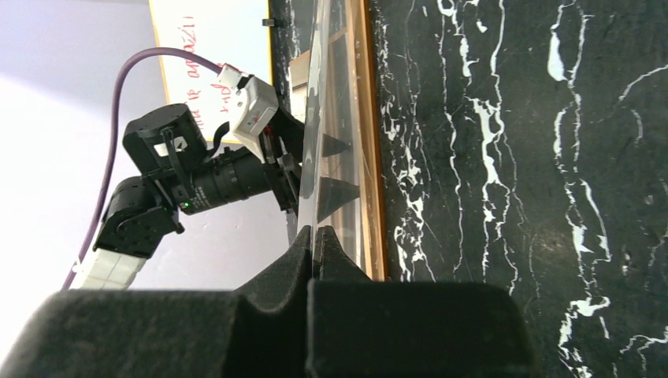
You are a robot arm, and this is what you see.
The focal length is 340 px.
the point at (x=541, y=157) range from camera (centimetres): 20.4
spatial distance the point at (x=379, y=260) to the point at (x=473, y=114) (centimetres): 21.5
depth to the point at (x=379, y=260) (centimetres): 40.8
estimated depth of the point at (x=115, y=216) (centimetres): 35.0
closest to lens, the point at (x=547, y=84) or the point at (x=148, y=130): point at (x=547, y=84)
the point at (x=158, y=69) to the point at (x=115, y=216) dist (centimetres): 61.5
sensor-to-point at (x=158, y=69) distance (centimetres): 83.0
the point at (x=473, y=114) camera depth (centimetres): 25.1
